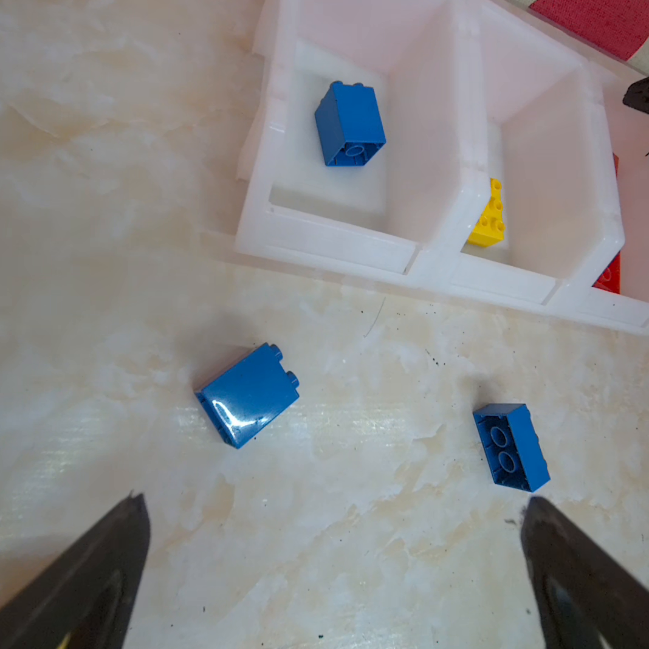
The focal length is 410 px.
[request] The blue lego at (251, 391) is fixed. To meet it, should the yellow lego at (486, 236) go farther from the camera or closer to the camera? Reply with one of those two words.
[reply] Closer.
[request] Is the blue brick at (510, 444) located at a straight-line distance of at most 20 inches from the gripper's fingertips? Write 1 for yes and 0 for no.
[reply] 1
[request] Which horizontal direction does the yellow lego at (486, 236) take toward the blue lego at (251, 391) in this image, right or left?
[reply] Left.
[request] in the photo, does the blue brick at (510, 444) have to go down or up to get to the yellow lego at (486, 236)?
[reply] Up.
[request] which way does the blue lego at (251, 391) move in the image to get to the yellow lego at (486, 236), up or down?
[reply] Up.
